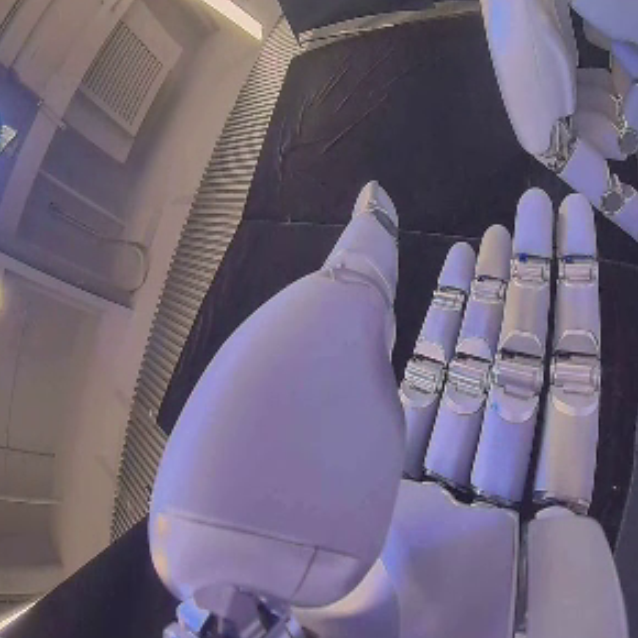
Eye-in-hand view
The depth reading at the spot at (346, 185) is 90 cm.
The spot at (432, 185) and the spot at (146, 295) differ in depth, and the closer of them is the spot at (432, 185).
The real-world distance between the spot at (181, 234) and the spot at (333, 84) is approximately 103 cm.
